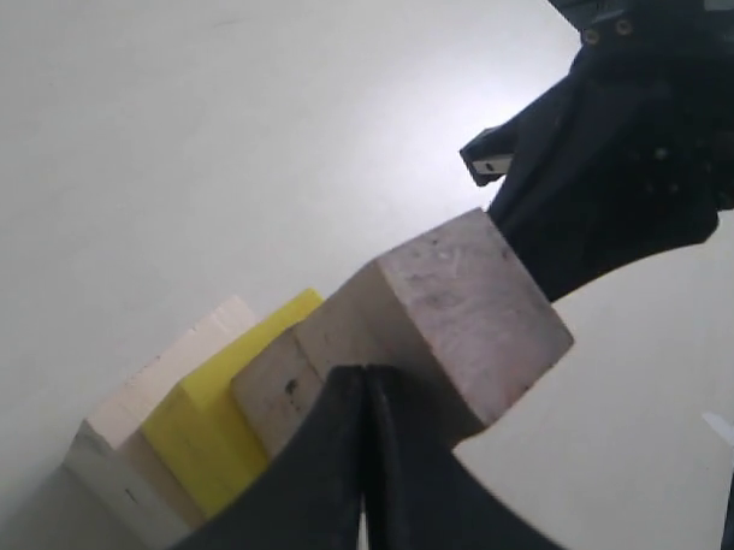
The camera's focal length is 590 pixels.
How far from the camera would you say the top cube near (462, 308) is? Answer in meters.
I'd say 0.125 meters.
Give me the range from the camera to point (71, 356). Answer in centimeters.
The camera is 29.9 centimeters from point (71, 356).
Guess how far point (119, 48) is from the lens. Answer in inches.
Depth: 15.6 inches.
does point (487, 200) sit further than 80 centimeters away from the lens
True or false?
false
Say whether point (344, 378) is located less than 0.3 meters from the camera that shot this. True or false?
true
